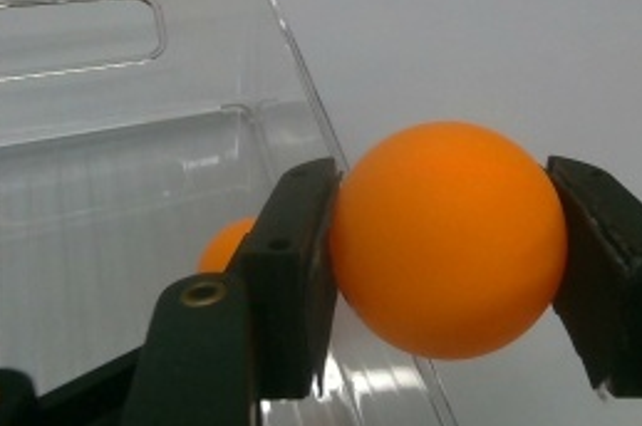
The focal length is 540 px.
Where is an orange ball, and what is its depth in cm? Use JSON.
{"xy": [449, 236], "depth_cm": 6.9}
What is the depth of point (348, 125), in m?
0.258
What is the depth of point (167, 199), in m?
0.217
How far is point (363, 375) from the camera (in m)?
0.193
